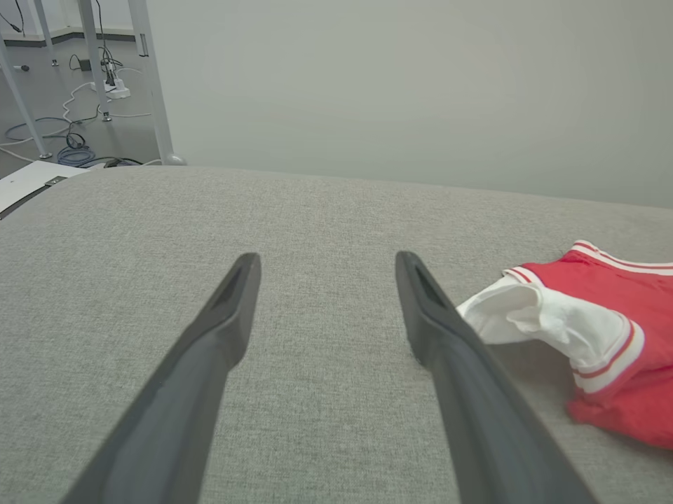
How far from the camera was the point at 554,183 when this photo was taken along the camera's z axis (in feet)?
2.144

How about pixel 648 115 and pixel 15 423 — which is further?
pixel 648 115

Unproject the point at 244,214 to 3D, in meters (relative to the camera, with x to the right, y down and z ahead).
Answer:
(-0.088, -0.036, 0.320)

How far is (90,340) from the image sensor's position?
0.679 feet

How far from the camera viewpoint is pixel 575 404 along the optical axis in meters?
0.204

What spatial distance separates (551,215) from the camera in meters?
0.389

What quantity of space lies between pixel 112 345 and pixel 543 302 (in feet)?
0.805

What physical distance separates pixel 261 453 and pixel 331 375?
0.056 metres

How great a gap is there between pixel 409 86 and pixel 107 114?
1.374 metres

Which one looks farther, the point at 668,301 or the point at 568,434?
the point at 668,301

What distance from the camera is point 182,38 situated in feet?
1.667

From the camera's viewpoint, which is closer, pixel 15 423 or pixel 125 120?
pixel 15 423

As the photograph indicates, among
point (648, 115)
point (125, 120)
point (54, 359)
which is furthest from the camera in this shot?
point (125, 120)

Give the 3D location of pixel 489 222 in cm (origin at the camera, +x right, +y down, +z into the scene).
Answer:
(15.5, -3.0, 35.6)

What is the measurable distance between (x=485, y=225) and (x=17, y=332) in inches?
15.49

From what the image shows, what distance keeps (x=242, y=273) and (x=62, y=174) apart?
842 millimetres

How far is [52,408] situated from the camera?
174 mm

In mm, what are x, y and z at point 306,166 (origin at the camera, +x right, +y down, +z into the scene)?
(-57, -164, 649)

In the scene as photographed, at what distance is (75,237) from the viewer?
11.07 inches

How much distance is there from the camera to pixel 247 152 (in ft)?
2.086

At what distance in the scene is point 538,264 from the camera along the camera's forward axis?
0.299 meters

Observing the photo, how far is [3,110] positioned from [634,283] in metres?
2.047

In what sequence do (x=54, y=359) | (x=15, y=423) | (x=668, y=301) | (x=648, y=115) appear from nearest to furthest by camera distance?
1. (x=15, y=423)
2. (x=54, y=359)
3. (x=668, y=301)
4. (x=648, y=115)
